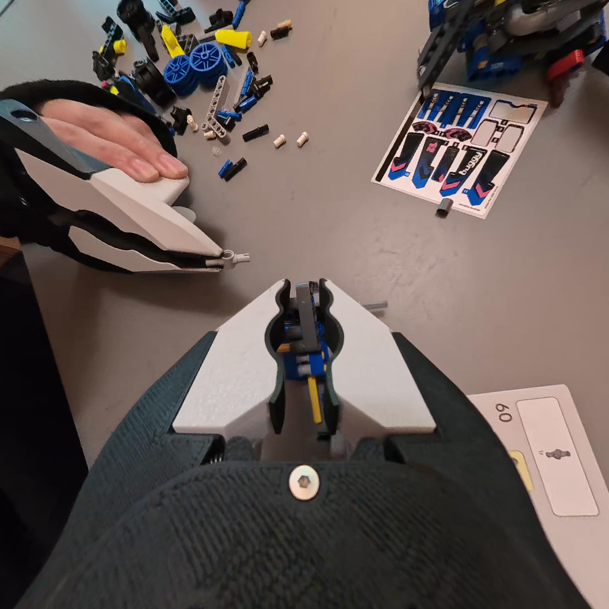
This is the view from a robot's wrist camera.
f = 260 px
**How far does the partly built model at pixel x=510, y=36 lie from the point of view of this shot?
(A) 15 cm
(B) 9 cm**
A

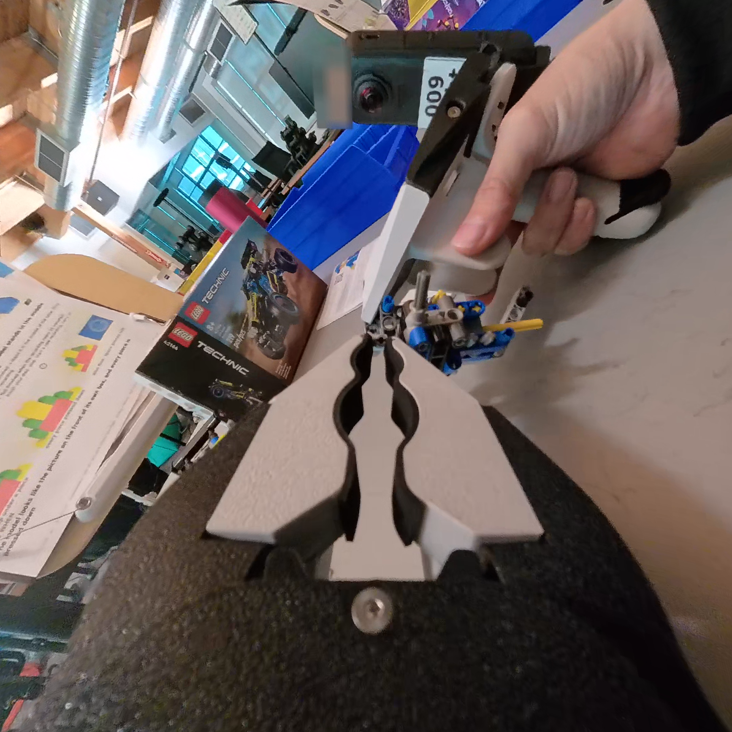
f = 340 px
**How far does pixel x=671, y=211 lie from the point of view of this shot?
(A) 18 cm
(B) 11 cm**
A

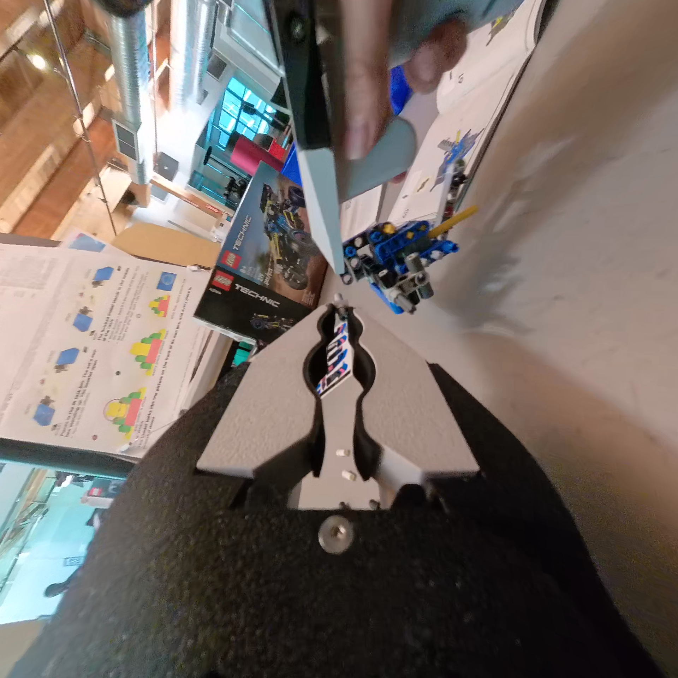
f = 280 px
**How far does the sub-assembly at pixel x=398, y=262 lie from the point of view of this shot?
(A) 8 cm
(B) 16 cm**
B

